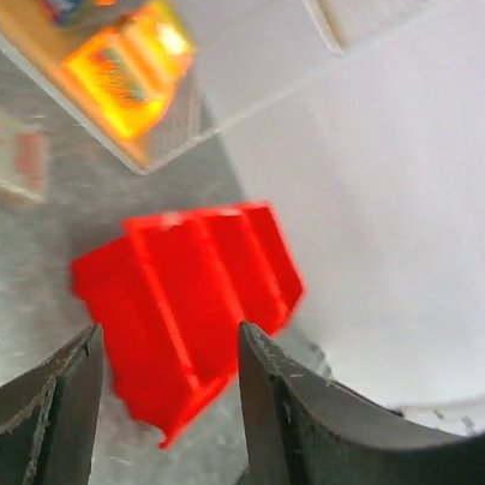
### Report fingertip-to-red plastic tray at (x=161, y=358) range. Give it in inches. Number only.
8.6

